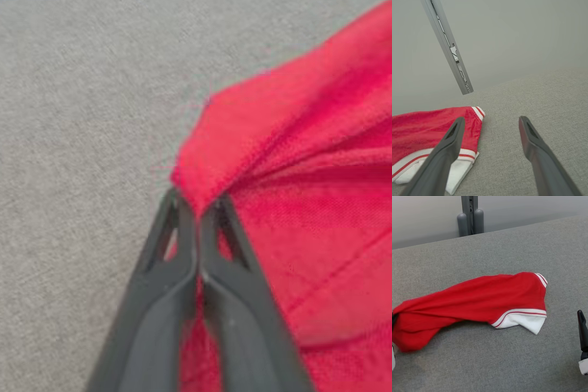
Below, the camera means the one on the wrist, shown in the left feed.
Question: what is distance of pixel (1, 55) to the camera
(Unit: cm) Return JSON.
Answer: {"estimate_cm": 28.5}

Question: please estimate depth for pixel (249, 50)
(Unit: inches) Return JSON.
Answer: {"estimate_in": 10.7}

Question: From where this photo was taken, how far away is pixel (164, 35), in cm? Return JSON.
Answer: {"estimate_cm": 28.2}

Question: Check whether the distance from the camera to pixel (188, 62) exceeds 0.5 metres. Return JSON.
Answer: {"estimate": false}

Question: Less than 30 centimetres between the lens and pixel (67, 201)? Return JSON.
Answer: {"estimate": true}

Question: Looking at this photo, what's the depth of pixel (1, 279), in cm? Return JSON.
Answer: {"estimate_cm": 20.5}

